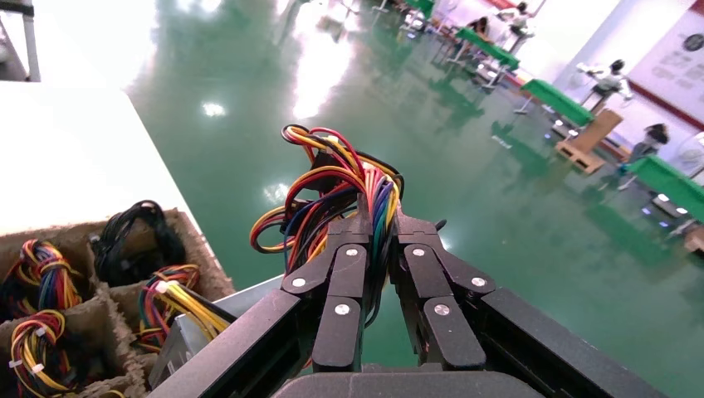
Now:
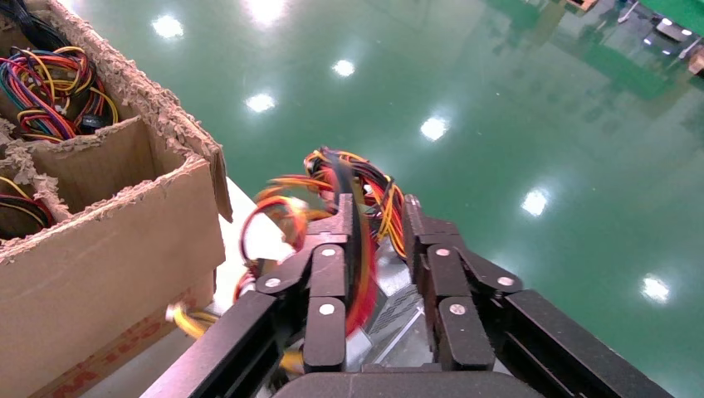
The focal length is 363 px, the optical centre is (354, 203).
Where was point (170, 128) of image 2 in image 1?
hidden
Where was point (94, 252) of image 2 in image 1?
out of view
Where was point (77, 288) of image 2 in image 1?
out of view
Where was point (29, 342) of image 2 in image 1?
out of view
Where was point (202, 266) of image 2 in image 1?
out of view
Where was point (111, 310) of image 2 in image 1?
out of view
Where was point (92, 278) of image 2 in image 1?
out of view
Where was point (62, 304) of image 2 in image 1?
out of view
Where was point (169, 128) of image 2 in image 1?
hidden
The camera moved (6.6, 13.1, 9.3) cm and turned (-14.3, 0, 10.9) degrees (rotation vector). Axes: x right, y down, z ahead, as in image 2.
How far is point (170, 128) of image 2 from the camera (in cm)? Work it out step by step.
Match in image 1: hidden, so can't triangulate
Depth by eye ≈ 30.1 cm
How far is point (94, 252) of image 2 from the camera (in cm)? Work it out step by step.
Match in image 1: out of view, so can't triangulate
Depth by eye ≈ 23.8 cm
